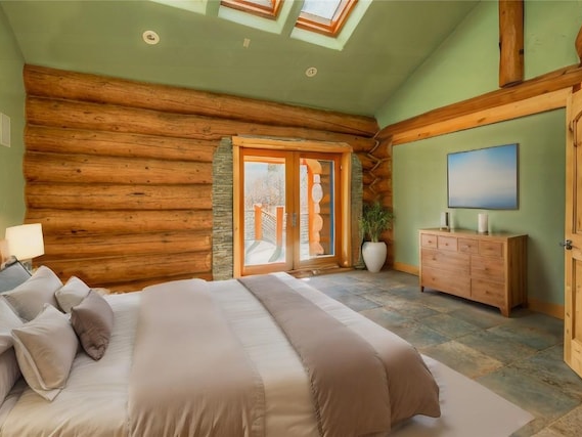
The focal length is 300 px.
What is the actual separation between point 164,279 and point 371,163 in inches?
170

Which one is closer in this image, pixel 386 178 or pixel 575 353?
pixel 575 353

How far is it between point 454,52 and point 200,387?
17.5 ft

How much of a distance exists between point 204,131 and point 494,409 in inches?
176

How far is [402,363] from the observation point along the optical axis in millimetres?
1622

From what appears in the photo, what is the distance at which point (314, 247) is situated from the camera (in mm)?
5791

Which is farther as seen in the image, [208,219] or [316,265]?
[316,265]

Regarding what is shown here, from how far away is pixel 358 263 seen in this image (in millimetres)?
5845

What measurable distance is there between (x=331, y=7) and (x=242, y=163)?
2.58m

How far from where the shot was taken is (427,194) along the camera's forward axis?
5128mm

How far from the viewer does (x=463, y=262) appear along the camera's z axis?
3.93 m

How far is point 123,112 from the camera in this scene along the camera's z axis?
161 inches

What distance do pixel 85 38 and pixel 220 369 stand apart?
4.13 m

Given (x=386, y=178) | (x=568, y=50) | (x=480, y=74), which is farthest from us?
(x=386, y=178)

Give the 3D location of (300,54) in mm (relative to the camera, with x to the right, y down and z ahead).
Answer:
(135, -2373, 4405)

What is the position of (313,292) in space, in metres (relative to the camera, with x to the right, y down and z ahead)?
(0.20, 0.65, 2.67)

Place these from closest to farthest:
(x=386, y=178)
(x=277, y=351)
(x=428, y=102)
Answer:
(x=277, y=351), (x=428, y=102), (x=386, y=178)

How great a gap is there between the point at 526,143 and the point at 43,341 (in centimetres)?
492

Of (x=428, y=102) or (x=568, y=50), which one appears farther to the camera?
(x=428, y=102)

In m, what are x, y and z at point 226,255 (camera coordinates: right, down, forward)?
(-1.02, 0.58, 4.81)

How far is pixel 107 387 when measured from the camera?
4.55ft

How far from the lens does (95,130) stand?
4.00m

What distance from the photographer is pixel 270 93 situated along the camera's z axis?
4915 millimetres
